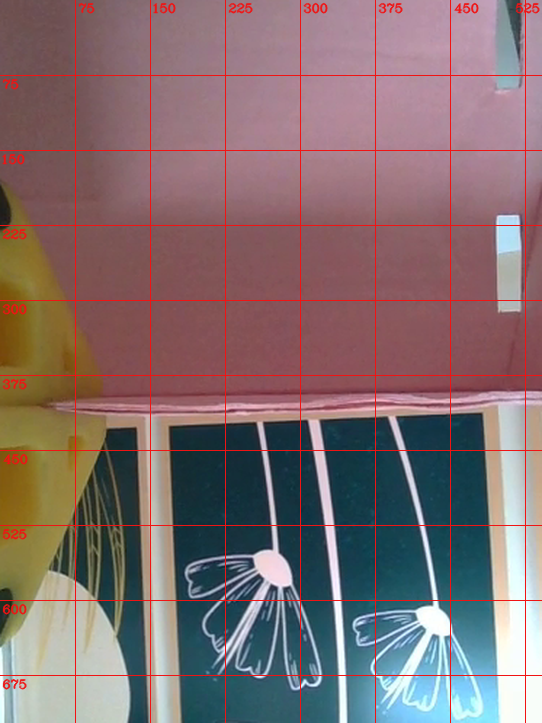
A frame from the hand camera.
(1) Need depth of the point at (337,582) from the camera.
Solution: 0.487 m.
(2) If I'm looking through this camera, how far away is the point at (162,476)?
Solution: 0.588 m.
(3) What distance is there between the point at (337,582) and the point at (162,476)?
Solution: 0.211 m.
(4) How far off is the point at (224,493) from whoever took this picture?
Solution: 0.548 m.
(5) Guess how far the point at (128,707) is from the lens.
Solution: 0.592 m.
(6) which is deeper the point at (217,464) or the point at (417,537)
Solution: The point at (217,464).
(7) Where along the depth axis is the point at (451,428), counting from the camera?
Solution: 0.448 m.
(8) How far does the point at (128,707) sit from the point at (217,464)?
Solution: 0.289 m.
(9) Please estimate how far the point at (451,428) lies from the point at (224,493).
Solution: 0.225 m.
